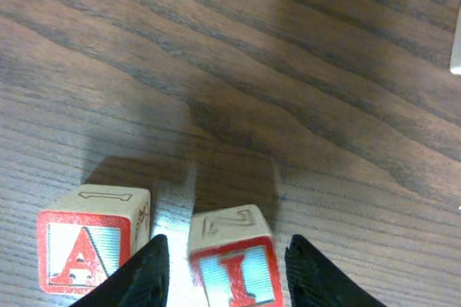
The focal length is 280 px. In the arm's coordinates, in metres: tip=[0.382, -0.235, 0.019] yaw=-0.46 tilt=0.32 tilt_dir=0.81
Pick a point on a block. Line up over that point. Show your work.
Block: at (93, 225)
Going straight down, the gripper lands at: (223, 251)
Gap right in the picture ≈ -0.041 m
Gap up in the picture ≈ 0.012 m
Picture right, in the arm's axes = (cos(yaw), sin(yaw)) = (cos(-0.46), sin(-0.46)) = (0.896, -0.444)
Picture up, in the arm's axes = (-sin(yaw), cos(yaw)) = (0.444, 0.896)
Move = gap right × picture right + gap up × picture up = -0.041 × (0.896, -0.444) + 0.012 × (0.444, 0.896) = (-0.031, 0.029) m
New position = tip + move = (0.382, -0.235) + (-0.031, 0.029) = (0.351, -0.206) m
Length of the move = √((-0.031)² + 0.029²) = 0.042 m
Lined up before moving (within 0.02 m)? 0.042 ≥ 0.02, so no
